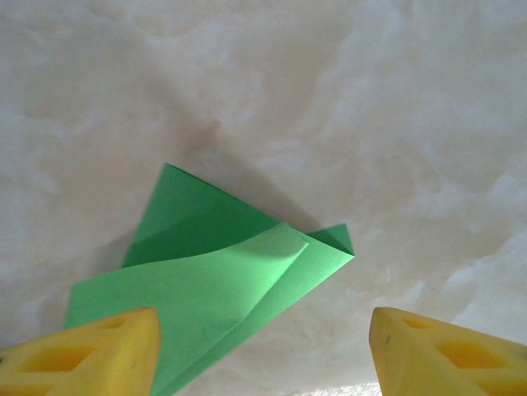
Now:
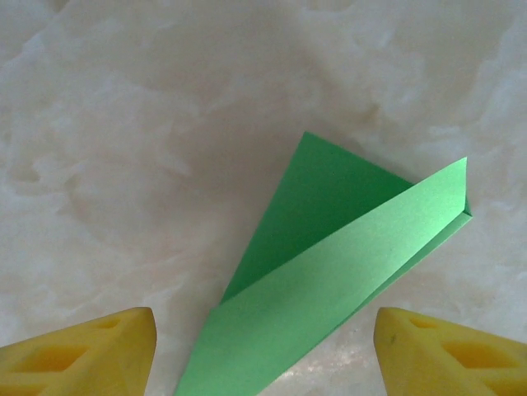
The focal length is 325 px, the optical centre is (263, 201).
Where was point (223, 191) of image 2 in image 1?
[84, 208]
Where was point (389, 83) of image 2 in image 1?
[229, 100]
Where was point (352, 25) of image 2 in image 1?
[194, 47]
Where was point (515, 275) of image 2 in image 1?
[369, 301]
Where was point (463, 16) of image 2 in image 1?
[299, 29]
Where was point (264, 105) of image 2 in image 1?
[118, 127]
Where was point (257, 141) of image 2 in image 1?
[112, 161]
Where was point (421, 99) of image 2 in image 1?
[260, 114]
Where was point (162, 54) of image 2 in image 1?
[37, 87]
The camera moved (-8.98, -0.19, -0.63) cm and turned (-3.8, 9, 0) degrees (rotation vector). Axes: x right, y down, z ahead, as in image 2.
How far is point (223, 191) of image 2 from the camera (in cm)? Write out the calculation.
Match in image 1: (84, 208)
Lens distortion: small
With the camera's turn undone = (84, 208) rotated by (3.8, -9, 0) degrees = (10, 186)
Disparity in x = 10 - 223 = -213 px
Pixels from centre = 10 - 263 = -253 px
Depth = (focal length · move right - pixels from centre · move ahead) / disparity = (325 · (-8.98) - (-253) · (-0.63)) / (-213) = (-2918.5 - 159.39) / (-213) = -3077.89 / (-213) = 14.5 cm
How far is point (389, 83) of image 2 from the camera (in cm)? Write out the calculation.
Match in image 1: (229, 100)
Lens distortion: small
With the camera's turn undone = (229, 100) rotated by (3.8, -9, 0) degrees = (175, 72)
Disparity in x = 175 - 389 = -214 px
Pixels from centre = 175 - 263 = -88 px
Depth = (focal length · move right - pixels from centre · move ahead) / disparity = (325 · (-8.98) - (-88) · (-0.63)) / (-214) = (-2918.5 - 55.44) / (-214) = -2973.94 / (-214) = 13.9 cm
